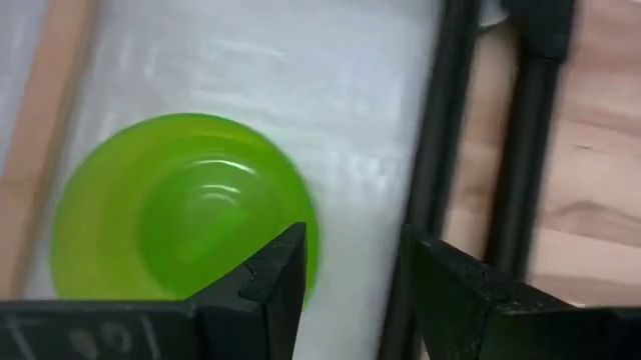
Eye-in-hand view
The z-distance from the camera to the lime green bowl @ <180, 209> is 18.8 cm.
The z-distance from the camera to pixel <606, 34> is 20.8 cm.
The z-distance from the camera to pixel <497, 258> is 19.6 cm.
